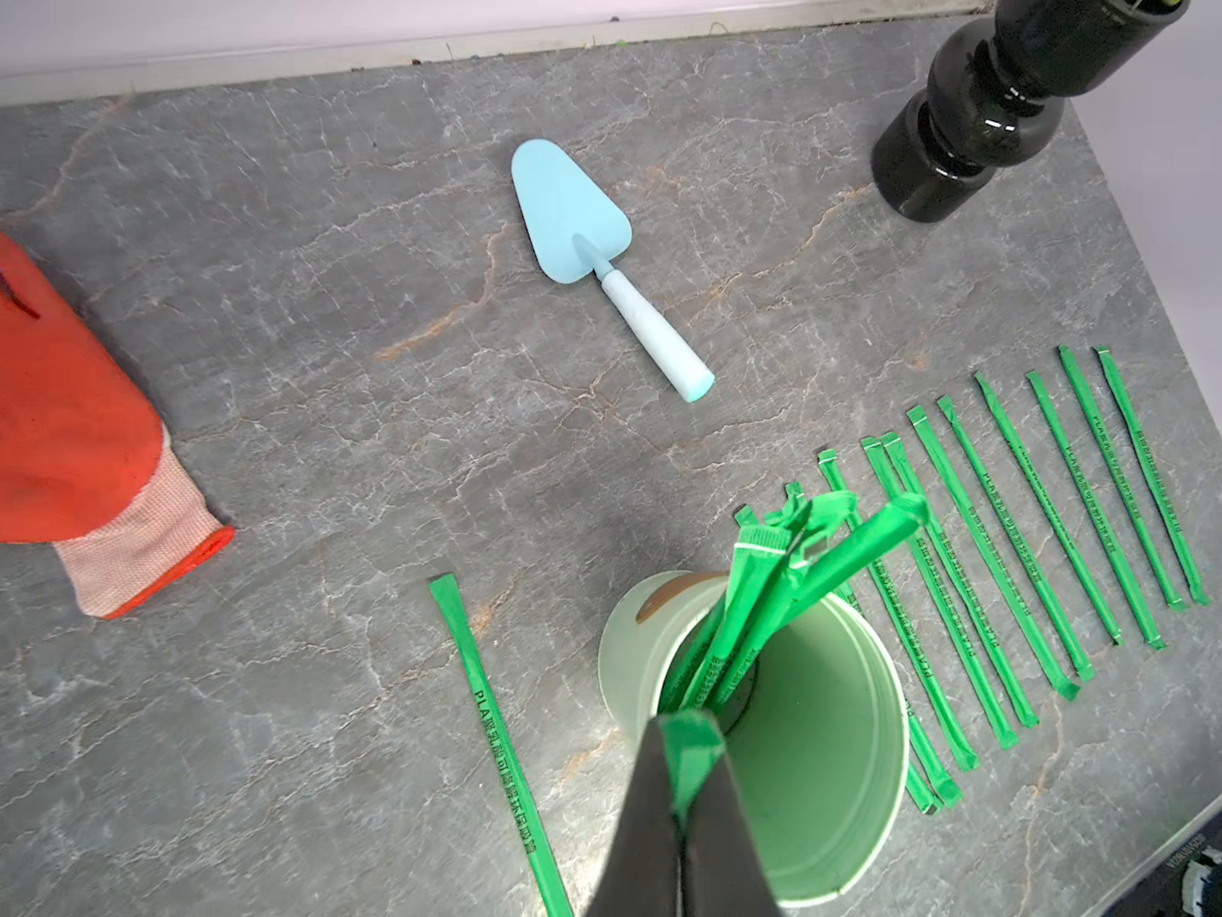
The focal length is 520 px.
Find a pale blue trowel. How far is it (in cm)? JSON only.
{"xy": [577, 221], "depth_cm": 36.5}
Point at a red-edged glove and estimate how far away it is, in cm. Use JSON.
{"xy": [57, 466], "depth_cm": 27.4}
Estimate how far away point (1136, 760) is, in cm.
40.9
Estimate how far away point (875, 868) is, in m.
0.345
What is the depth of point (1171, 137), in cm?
49.0
